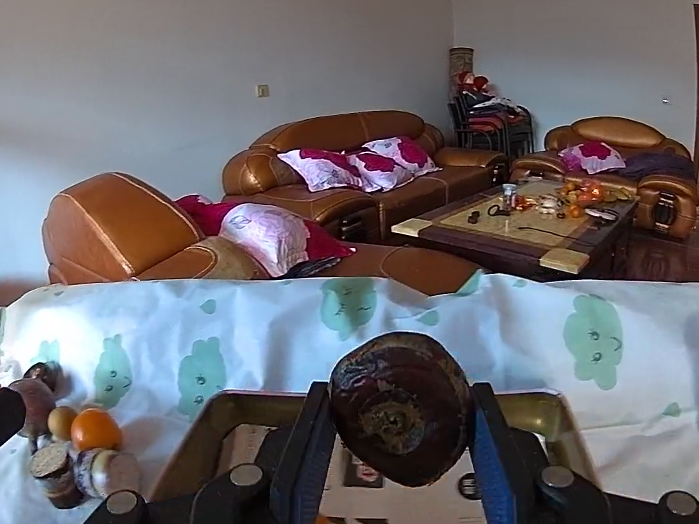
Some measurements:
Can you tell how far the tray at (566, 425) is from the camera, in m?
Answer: About 0.200 meters.
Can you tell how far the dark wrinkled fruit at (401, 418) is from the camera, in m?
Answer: About 0.102 meters.
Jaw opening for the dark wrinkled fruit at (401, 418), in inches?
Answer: That'd be about 1.6 inches.
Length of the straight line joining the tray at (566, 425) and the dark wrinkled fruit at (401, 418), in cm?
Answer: 13.6 centimeters or so.
